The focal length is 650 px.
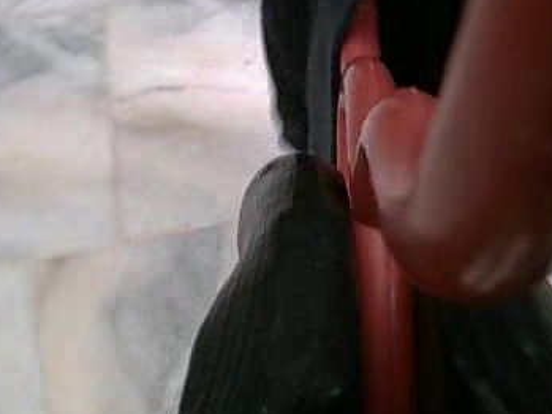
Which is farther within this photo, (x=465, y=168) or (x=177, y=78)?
(x=177, y=78)

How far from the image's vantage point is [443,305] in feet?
0.234

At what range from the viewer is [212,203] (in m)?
0.839

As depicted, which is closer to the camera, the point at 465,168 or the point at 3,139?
the point at 465,168

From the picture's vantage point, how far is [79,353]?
81.5cm

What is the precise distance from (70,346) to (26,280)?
0.340ft

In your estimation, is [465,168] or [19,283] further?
[19,283]

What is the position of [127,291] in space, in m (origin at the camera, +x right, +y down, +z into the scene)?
(-0.182, 0.103, 0.825)

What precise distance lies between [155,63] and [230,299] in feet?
2.836

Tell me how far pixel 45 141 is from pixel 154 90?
0.160 meters

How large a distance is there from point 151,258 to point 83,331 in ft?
0.384

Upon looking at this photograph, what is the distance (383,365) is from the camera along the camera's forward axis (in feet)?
0.224

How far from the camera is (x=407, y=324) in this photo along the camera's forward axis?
71 mm

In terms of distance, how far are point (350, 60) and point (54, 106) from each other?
856mm

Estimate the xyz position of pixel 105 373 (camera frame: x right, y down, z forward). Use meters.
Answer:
(-0.202, 0.197, 0.807)

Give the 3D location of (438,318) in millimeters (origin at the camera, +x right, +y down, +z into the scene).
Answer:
(18, 12, 71)

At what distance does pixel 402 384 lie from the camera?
6.8 cm

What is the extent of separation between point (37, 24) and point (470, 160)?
0.958 m

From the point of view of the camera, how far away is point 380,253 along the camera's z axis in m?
0.074

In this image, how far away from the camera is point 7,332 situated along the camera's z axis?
83.1 centimetres

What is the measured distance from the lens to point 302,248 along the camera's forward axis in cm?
7.1
